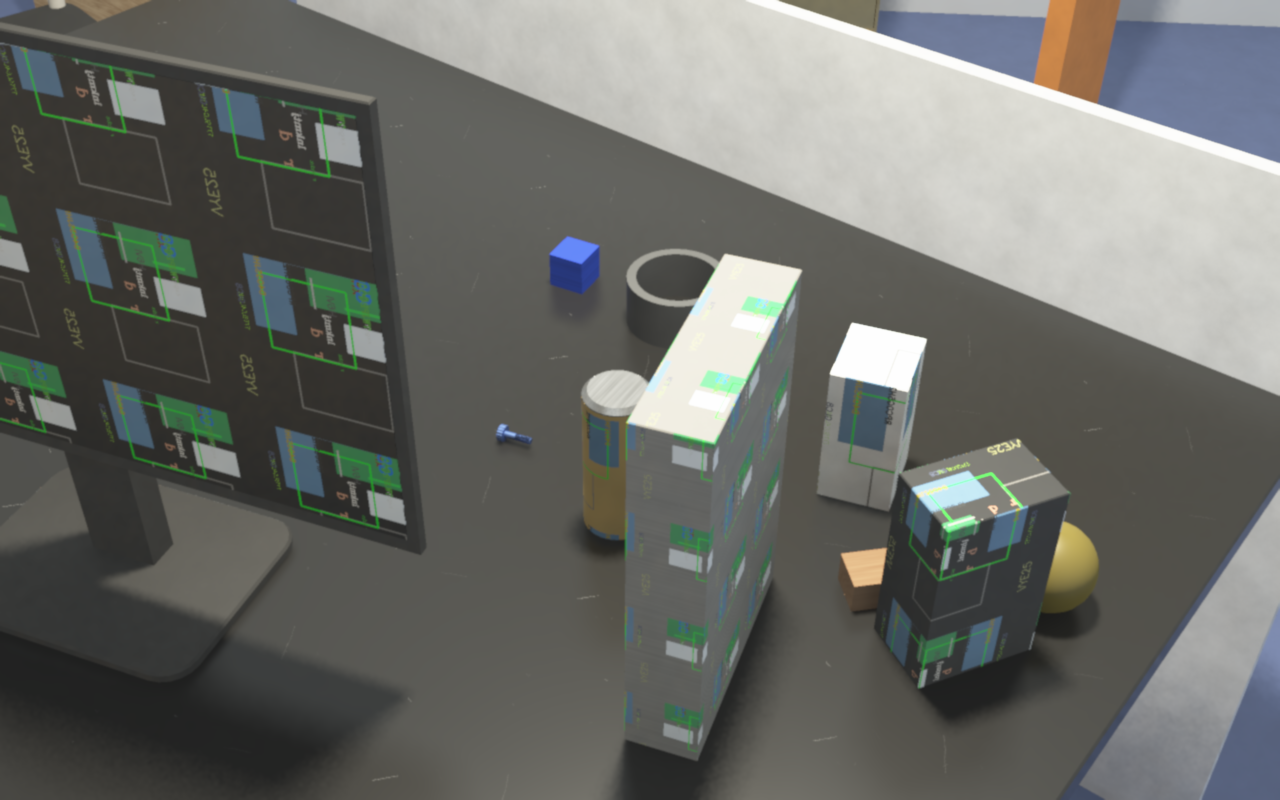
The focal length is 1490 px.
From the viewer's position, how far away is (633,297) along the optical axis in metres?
1.352

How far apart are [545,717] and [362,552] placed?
219mm

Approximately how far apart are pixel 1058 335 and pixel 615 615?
0.539 metres

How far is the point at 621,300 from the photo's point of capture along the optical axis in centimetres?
141.9

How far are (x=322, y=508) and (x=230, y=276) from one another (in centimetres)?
18.1

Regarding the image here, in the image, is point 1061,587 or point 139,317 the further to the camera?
point 1061,587

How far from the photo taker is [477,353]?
1.352 meters

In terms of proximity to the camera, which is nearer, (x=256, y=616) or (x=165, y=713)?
(x=165, y=713)

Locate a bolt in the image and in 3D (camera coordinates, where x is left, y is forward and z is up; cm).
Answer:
(506, 434), at (11.2, 125.0, -2.9)

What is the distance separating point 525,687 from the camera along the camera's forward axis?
1051mm

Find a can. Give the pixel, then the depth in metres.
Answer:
(607, 449), 1.102 metres

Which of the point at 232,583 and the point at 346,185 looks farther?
the point at 232,583

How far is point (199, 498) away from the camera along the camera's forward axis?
1184 millimetres

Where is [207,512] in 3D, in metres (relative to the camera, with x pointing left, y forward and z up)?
(0.340, 1.172, -0.088)

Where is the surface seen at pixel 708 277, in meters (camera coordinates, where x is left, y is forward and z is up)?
(-0.064, 1.394, 0.115)

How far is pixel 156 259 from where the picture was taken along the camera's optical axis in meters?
0.907

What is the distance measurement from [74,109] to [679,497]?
1.357ft

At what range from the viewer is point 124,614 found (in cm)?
108.7

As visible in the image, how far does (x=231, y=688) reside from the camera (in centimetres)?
104.7
